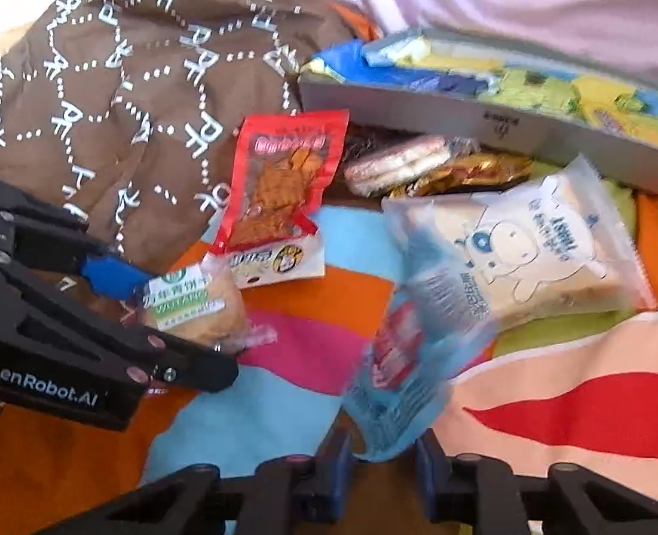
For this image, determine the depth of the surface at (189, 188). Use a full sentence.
Along the camera's viewing axis, the surface at (189, 188) is 30.7 cm out.

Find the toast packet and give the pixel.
(533, 253)

